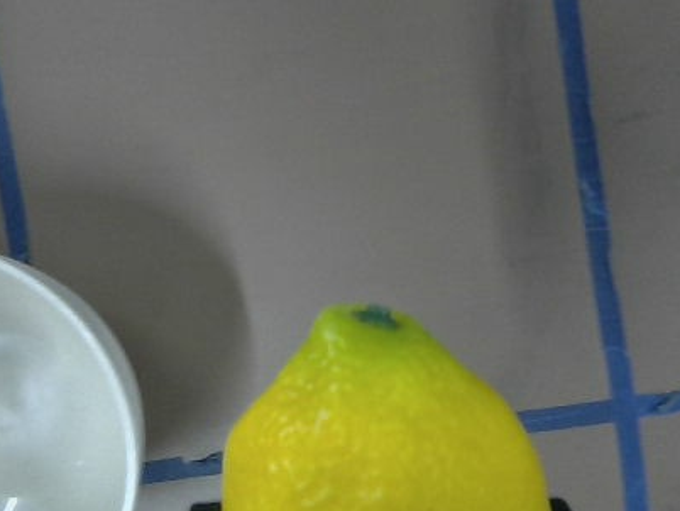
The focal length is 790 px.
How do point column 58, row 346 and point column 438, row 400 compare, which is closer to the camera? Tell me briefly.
Point column 438, row 400 is the nearer one.
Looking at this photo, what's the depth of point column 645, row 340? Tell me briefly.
Looks like 33.3 cm.
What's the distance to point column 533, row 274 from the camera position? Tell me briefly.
It's 33.1 cm away.
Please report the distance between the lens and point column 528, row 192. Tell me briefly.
Looks like 32.8 cm.
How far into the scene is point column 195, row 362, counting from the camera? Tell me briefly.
That's 34.0 cm.
